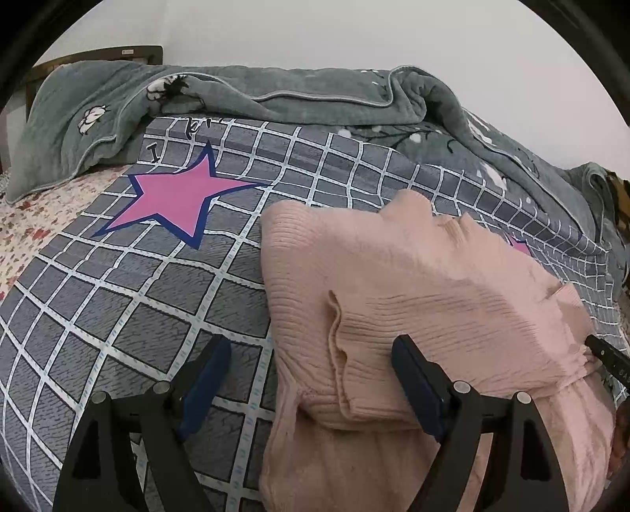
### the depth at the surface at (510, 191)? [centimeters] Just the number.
30.0

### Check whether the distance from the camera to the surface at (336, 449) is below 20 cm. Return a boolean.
True

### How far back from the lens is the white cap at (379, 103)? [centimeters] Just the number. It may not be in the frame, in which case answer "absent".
absent

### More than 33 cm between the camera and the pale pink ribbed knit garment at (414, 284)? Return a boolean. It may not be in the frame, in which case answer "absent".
False

